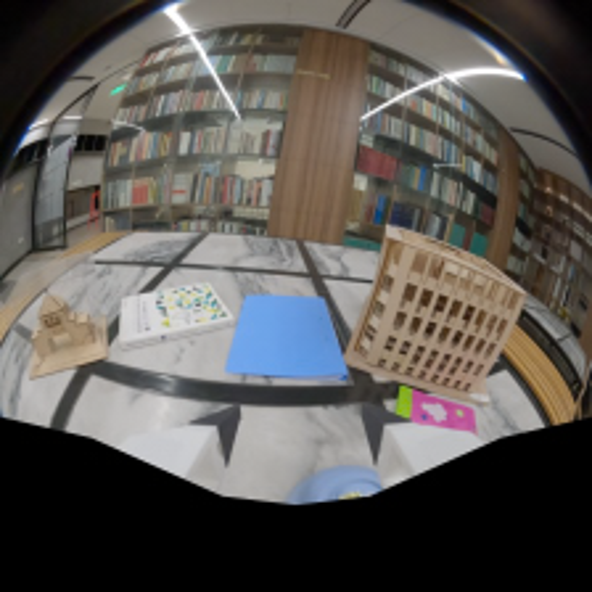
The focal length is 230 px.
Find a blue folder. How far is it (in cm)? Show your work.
Location: (273, 336)
Edges: (233, 338), (336, 338)
Size in pixels = 336 - 233 = 103 px
Physical size: about 24.1 cm
Depth = focal length * physical size / size in pixels = 230 * 24.1 / 103 = 53.8 cm
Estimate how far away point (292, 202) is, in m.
1.954
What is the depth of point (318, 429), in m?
0.321
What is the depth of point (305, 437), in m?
0.305
